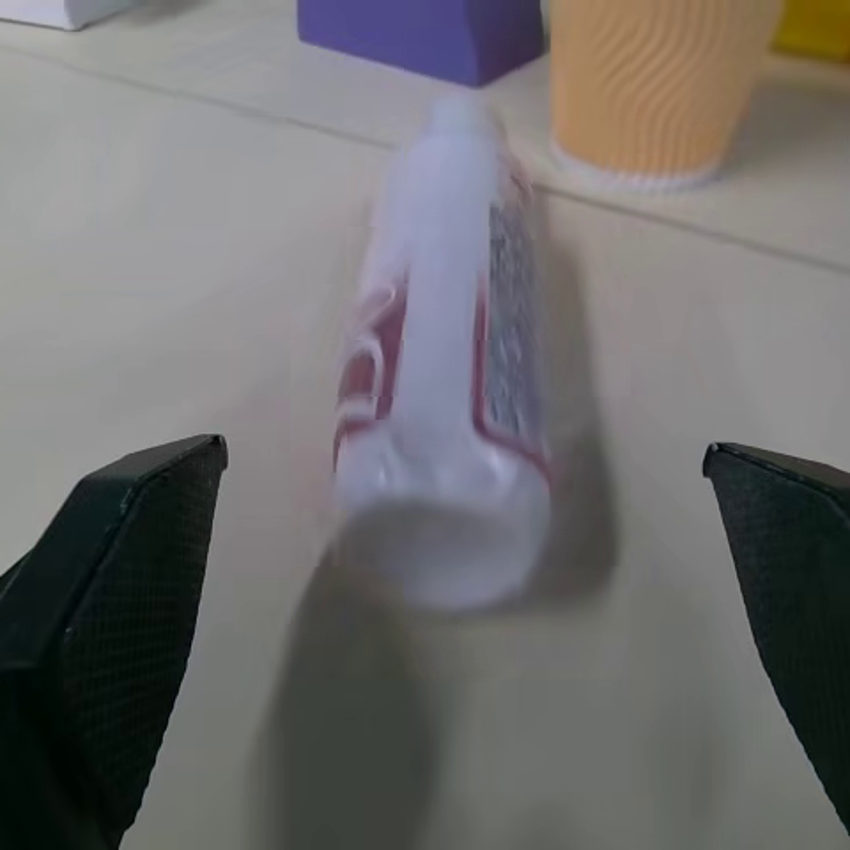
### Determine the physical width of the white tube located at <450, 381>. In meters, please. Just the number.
0.035

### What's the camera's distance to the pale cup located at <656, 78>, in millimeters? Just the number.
203

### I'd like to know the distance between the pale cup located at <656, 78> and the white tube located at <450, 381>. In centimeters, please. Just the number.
14.8

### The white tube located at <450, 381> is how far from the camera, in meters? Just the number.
0.111

